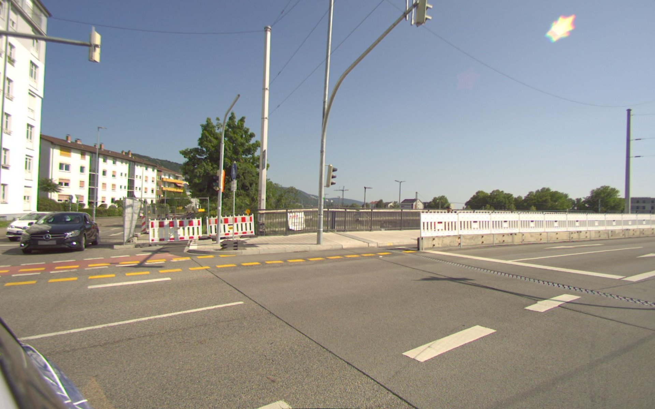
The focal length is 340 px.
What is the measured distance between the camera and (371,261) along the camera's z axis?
10.4 meters

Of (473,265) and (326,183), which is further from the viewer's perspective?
(326,183)

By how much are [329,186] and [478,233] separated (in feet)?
22.9

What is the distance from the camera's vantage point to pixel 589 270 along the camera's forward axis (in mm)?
8780

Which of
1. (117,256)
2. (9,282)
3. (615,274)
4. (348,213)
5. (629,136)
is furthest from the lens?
(629,136)

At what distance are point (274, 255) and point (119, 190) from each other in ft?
267

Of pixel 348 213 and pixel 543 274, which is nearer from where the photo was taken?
pixel 543 274

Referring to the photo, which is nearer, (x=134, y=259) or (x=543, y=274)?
(x=543, y=274)

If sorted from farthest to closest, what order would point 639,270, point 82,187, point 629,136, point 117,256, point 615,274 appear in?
point 82,187, point 629,136, point 117,256, point 639,270, point 615,274

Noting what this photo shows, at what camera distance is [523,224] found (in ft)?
54.4

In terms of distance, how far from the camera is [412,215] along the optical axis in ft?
69.6

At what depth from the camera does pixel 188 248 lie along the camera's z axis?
46.2 ft

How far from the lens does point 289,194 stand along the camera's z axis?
27217mm

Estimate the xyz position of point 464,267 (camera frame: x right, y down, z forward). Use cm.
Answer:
(398, 175, 953)

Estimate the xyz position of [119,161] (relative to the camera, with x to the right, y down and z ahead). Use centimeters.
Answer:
(-4686, -933, 7850)

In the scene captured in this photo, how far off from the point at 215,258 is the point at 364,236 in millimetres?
8598

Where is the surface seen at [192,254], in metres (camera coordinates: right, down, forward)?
(-4.39, 1.69, 11.55)

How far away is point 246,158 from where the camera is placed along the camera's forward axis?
3432 centimetres

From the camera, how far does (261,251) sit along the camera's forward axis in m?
11.9

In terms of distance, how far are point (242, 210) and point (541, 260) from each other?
58.6 ft

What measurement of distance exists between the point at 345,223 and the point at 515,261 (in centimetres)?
1066

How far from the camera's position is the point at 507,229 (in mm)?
15961

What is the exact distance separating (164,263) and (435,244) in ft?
31.9
